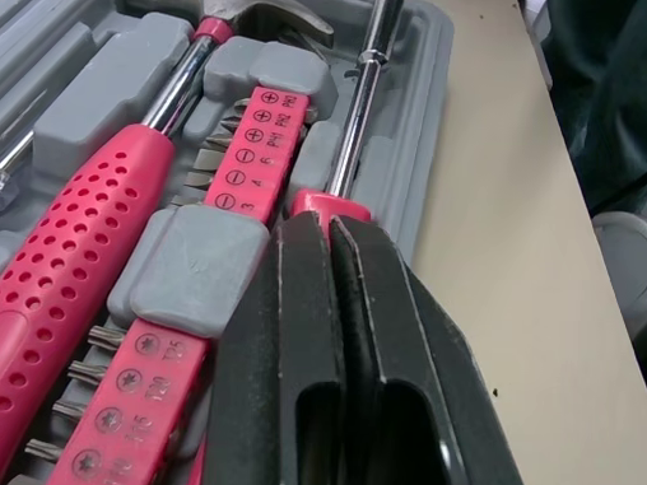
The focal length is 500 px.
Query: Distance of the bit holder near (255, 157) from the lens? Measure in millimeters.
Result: Roughly 121 millimeters
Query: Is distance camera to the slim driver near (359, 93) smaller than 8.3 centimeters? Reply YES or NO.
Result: NO
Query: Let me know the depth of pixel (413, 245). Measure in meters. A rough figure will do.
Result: Roughly 0.11 meters
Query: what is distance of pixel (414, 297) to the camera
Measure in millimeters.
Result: Roughly 69 millimeters
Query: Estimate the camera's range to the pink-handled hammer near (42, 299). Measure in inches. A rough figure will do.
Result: Roughly 4 inches
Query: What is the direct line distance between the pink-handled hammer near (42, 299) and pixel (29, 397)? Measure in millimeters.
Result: Roughly 18 millimeters
